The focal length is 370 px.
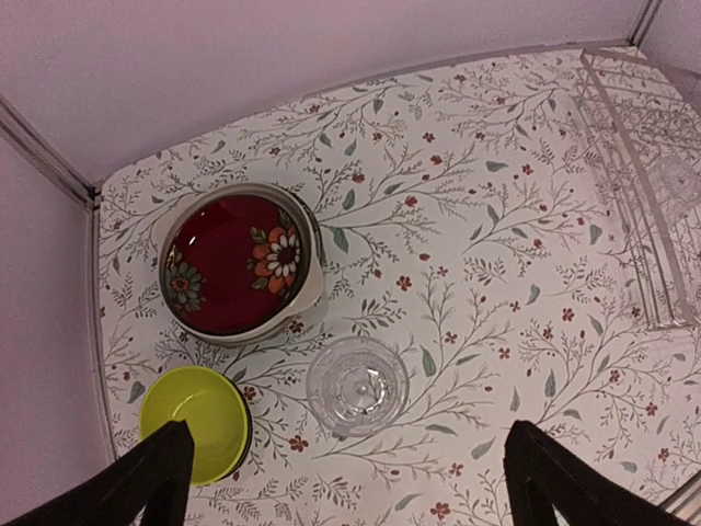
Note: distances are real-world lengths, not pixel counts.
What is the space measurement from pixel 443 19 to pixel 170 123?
0.452 metres

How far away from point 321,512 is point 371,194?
368 millimetres

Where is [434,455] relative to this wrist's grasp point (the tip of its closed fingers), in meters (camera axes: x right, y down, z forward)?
(0.088, 0.147, 0.241)

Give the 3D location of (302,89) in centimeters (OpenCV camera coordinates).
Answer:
(-6.9, -26.2, 53.8)

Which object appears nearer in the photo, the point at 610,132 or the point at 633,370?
the point at 633,370

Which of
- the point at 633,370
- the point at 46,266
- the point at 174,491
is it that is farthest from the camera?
the point at 46,266

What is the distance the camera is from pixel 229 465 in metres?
0.285

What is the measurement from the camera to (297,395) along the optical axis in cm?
37.1

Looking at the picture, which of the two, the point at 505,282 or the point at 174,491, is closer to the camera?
the point at 174,491

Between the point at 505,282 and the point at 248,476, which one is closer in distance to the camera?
the point at 248,476

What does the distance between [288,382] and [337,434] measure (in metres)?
0.075

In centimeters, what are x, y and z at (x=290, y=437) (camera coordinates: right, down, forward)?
(-5.8, 18.6, 35.4)

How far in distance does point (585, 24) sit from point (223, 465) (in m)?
0.920

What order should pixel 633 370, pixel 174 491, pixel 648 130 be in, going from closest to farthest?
pixel 174 491, pixel 633 370, pixel 648 130

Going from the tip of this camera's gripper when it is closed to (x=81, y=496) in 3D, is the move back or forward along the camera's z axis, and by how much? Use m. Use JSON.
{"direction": "back", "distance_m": 0.043}

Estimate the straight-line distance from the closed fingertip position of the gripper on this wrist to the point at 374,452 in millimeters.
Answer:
288

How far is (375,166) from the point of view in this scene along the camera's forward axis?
1.548 ft

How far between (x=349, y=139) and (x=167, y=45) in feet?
0.927

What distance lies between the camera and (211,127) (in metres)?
0.541

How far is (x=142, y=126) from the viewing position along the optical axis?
19.18 inches

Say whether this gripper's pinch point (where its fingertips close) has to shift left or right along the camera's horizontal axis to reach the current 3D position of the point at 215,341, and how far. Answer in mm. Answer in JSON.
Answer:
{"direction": "left", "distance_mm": 132}

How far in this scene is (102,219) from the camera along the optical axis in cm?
48.7

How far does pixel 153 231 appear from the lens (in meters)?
0.466

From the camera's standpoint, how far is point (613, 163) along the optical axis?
44.7 cm

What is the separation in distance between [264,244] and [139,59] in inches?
12.18

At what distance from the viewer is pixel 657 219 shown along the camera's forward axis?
0.299 meters

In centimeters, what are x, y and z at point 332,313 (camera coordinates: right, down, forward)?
(-1.6, 6.1, 40.2)
